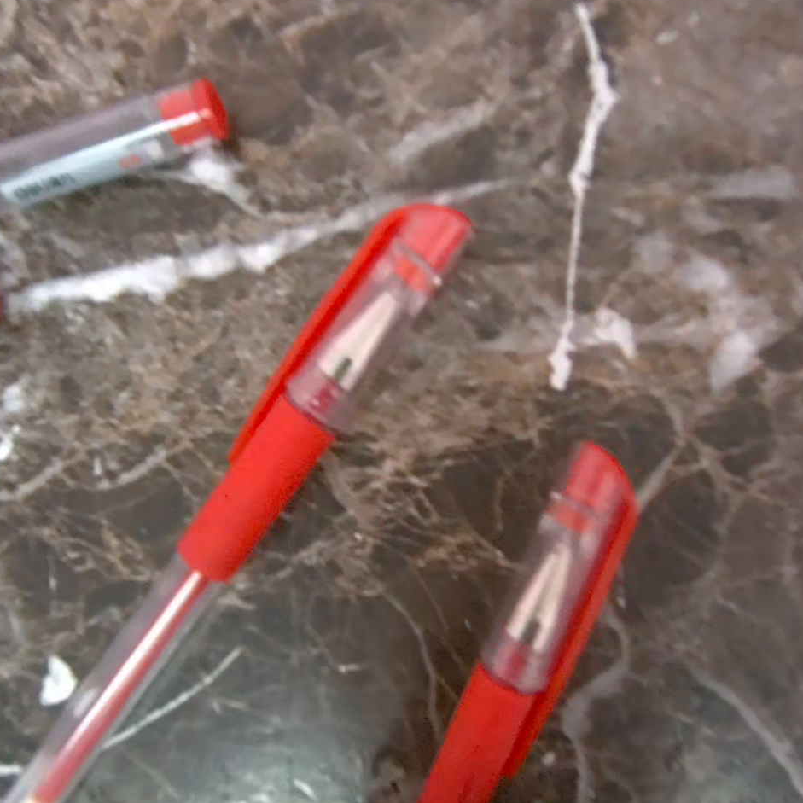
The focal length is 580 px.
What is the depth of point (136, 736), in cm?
10.4
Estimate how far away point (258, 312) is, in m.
0.10
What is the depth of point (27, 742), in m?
0.11
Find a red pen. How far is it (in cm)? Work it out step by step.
Pixel: (572, 562)
Opposite edges: (461, 699), (538, 734)
Apparent span = √((538 - 461)² + (734 - 699)²) = 85 px
Real span ≈ 1.4 cm
Distance = focal length · real span / apparent span = 580 · 1.4 / 85 = 9.6 cm
